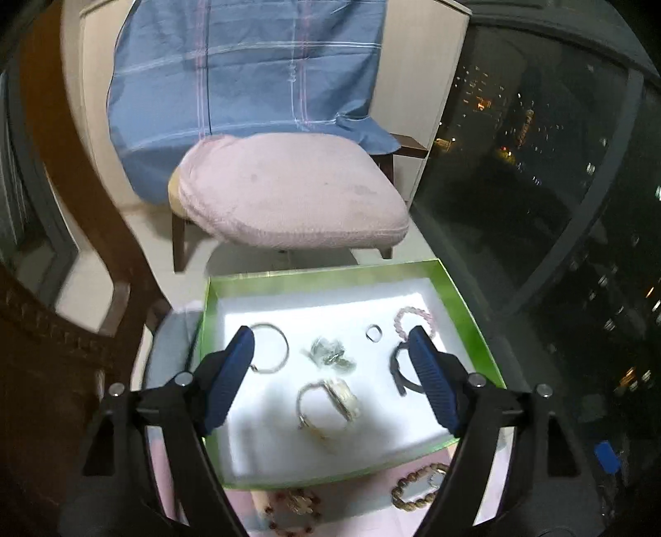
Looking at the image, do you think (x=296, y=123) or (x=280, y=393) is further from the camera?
(x=296, y=123)

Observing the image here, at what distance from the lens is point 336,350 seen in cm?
27.9

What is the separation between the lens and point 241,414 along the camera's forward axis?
0.214m

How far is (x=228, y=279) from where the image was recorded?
0.816 ft

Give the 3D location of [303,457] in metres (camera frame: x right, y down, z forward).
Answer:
(-0.026, 0.190, 0.191)

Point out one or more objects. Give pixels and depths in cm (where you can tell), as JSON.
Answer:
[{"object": "silver bangle", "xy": [271, 349]}, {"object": "pink bead bracelet", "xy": [413, 318]}, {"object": "green box", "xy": [462, 298]}, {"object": "pink-cushioned chair", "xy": [288, 190], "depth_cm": 36.0}, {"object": "red bead bracelet", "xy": [293, 508]}, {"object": "black band", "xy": [396, 373]}]

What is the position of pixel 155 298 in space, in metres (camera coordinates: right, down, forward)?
(-0.195, 0.041, 0.233)

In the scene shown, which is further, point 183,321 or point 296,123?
point 296,123

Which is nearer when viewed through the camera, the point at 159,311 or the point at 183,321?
the point at 159,311

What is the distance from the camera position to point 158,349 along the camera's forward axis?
21.5 cm

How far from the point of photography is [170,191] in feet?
1.111

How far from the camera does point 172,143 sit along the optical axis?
1.888ft

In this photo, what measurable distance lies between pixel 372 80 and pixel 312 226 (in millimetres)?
750

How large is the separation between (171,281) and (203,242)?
22.0 cm

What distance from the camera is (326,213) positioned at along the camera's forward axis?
0.335m

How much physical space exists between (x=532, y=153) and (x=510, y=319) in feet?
1.804

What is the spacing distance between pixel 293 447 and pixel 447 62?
1.234 meters

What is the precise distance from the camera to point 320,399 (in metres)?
0.237
